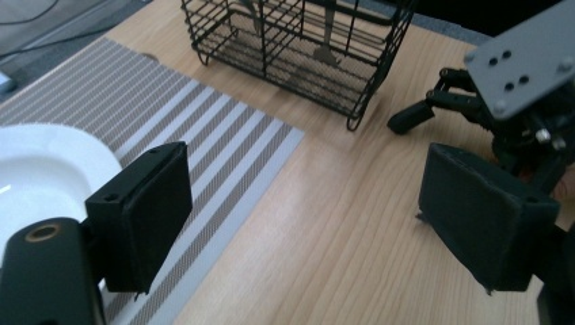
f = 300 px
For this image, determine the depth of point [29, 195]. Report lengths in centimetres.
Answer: Roughly 25.5 centimetres from the viewpoint.
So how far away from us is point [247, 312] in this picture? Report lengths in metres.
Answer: I'd estimate 0.217 metres.
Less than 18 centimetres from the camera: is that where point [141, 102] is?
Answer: no
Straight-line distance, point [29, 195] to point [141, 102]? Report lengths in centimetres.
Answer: Estimated: 13.3 centimetres.
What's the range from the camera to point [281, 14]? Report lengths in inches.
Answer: It's about 15.6 inches away.
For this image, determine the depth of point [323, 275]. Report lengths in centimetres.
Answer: It's roughly 23.0 centimetres from the lens.
